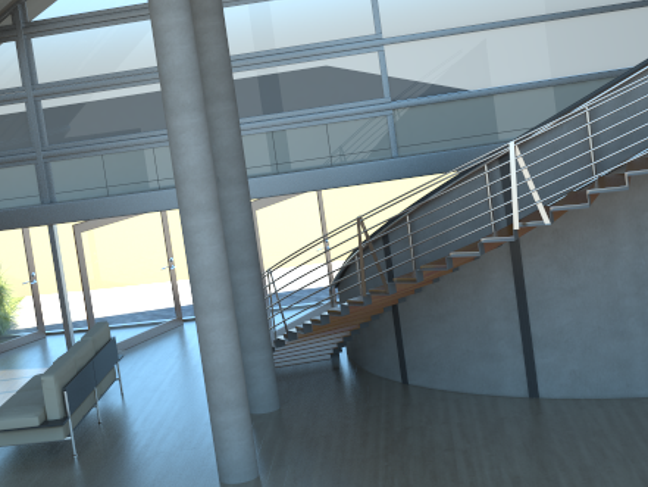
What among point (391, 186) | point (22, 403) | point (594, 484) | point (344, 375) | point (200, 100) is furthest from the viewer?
point (391, 186)

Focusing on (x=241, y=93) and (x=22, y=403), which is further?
(x=241, y=93)

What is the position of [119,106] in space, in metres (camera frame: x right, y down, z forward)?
(-2.87, -1.92, 18.13)

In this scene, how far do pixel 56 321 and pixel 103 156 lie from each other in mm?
4446

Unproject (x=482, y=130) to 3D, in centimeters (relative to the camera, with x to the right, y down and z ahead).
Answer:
(216, -156, 1810)

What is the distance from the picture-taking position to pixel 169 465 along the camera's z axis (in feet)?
42.6

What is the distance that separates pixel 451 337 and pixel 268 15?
19.2 ft

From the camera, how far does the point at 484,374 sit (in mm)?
14061

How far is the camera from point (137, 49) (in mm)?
17970

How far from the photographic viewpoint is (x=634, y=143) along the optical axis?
11.6m

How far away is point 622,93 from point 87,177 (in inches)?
355

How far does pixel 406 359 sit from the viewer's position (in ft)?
48.8

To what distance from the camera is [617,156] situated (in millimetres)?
12970

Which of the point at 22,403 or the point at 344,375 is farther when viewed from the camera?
the point at 344,375

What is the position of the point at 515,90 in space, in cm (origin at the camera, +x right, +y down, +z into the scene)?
(259, -209, 1801)

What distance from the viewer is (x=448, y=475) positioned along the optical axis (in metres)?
11.7

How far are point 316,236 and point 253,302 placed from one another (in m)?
5.26

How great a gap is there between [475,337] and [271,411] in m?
2.39

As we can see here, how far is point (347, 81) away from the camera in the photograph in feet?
58.9

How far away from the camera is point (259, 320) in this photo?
1436 centimetres

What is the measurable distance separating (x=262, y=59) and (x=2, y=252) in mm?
5324

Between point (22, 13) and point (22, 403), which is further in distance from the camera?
point (22, 13)

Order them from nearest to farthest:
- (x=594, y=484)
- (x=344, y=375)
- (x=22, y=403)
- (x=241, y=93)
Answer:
(x=594, y=484)
(x=22, y=403)
(x=344, y=375)
(x=241, y=93)
